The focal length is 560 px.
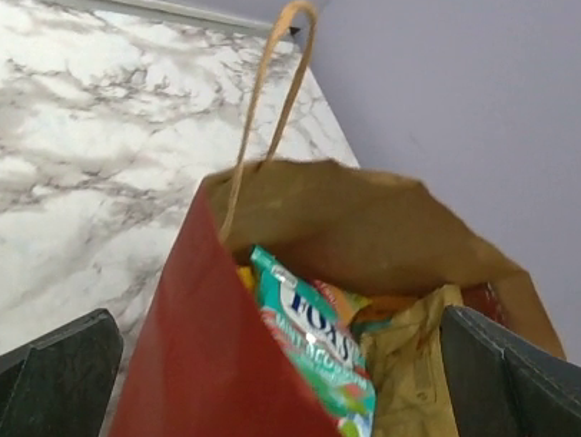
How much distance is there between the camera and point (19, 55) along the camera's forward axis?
522mm

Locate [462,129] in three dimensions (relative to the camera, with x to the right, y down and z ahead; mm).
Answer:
(236, -121, 767)

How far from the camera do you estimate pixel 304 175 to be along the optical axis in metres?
0.325

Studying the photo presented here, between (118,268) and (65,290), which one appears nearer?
(65,290)

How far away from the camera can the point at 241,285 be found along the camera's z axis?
0.781 ft

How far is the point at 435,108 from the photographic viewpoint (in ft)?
2.592

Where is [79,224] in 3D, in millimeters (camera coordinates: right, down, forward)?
(-178, 5, 478)

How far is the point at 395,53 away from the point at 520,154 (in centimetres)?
23.4

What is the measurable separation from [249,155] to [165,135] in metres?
0.114

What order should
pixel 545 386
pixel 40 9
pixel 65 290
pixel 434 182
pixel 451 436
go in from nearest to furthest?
pixel 545 386 → pixel 451 436 → pixel 65 290 → pixel 40 9 → pixel 434 182

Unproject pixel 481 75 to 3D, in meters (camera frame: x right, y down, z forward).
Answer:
(0.253, -0.189, 0.743)

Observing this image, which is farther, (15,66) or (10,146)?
(15,66)

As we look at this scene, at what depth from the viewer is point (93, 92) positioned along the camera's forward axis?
55.9cm

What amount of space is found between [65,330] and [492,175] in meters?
0.705

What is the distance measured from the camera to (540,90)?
2.287 feet

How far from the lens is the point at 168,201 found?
55.3 centimetres

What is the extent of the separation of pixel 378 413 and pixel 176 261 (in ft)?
0.733

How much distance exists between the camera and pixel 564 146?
68.6cm

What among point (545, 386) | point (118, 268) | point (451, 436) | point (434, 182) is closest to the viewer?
point (545, 386)

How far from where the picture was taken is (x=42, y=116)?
0.505 meters

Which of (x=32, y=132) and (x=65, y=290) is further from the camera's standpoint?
(x=32, y=132)

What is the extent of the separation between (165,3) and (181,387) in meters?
0.564

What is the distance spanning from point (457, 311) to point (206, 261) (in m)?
0.136
